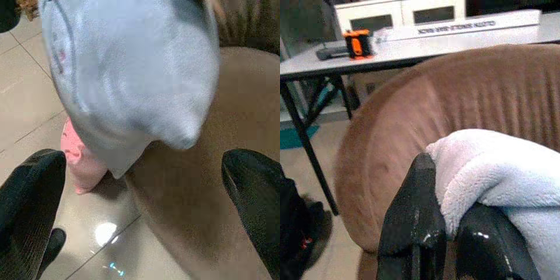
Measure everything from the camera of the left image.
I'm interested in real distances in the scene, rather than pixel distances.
Euclidean distance pixel column 88, row 262 to pixel column 262, row 97	0.683 metres.
viewer distance to the pink pillow near column 81, row 163	0.626 metres.
viewer distance to pixel column 88, row 262	0.742 metres.
farther item, pixel column 97, row 267 vs pixel column 262, row 97	Pixel column 97, row 267.
sensor-to-pixel column 151, row 190 distance	0.466 metres.
proximity winner pixel column 243, row 225 vs pixel column 273, row 17	Pixel column 243, row 225.
distance between the pink pillow near column 81, row 163 and pixel column 151, row 190	0.243 metres.
pixel column 265, row 185 distance to camera	0.077 metres.
